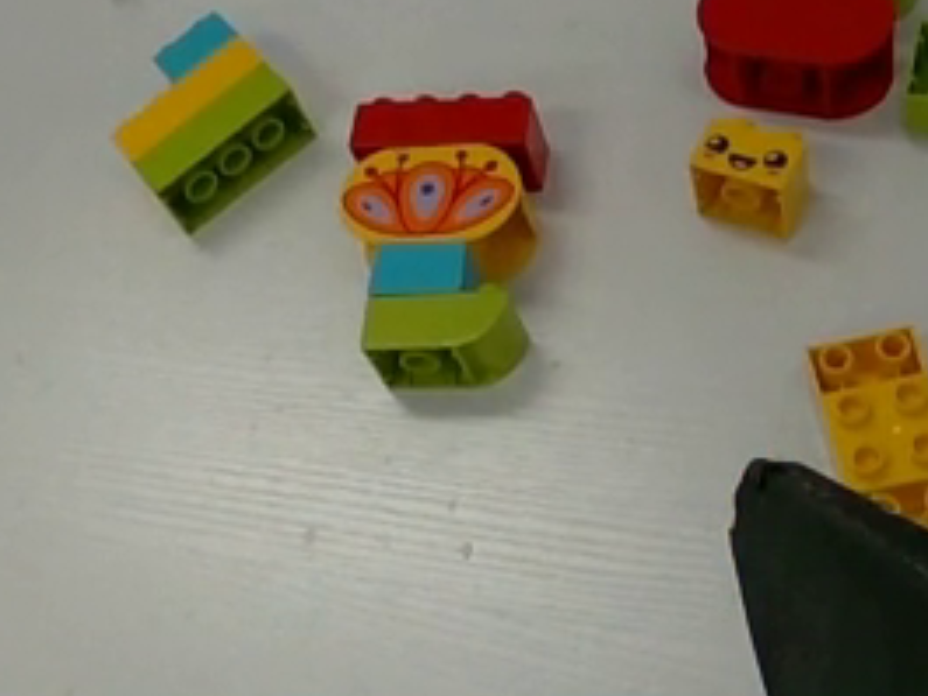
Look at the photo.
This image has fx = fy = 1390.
I'd like the distance from the camera to the small yellow face cube near x=751, y=169. about 16.7 inches
Need depth of the blue brick near x=407, y=267 from the camera. about 17.6 inches
The small yellow face cube near x=751, y=169: how wide? about 1.4 inches
